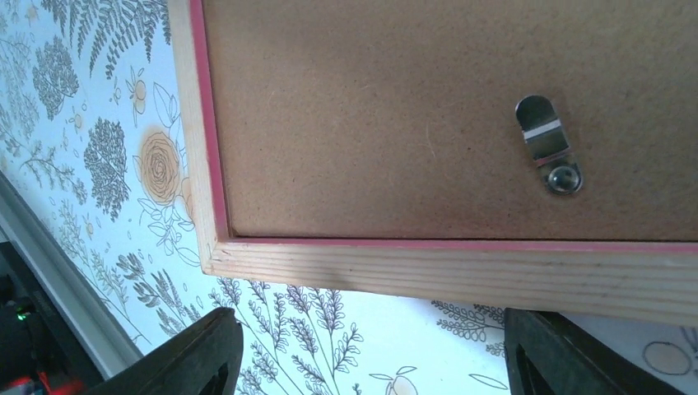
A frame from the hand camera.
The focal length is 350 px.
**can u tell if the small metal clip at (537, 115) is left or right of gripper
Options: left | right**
right

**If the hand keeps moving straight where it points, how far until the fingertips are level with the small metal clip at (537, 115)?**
0.8 cm.

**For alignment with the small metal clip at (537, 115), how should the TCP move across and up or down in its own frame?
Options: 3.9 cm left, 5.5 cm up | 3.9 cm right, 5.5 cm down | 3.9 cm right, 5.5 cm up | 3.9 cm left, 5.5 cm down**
3.9 cm right, 5.5 cm up

